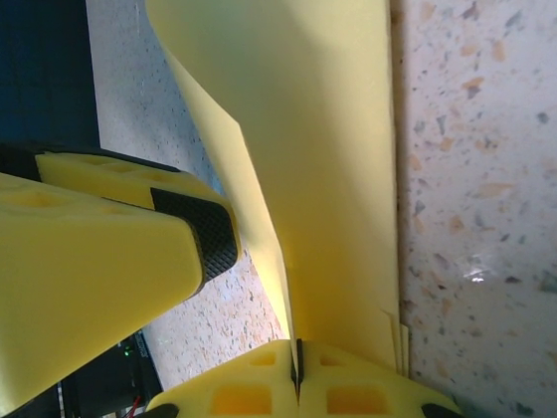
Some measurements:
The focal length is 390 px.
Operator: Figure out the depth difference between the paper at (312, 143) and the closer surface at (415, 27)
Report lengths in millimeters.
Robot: 24 mm.
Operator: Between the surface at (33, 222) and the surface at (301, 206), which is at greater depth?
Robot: The surface at (301, 206).
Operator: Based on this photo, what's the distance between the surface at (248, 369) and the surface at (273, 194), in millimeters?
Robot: 45 mm.
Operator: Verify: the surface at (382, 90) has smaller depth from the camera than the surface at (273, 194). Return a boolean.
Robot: True
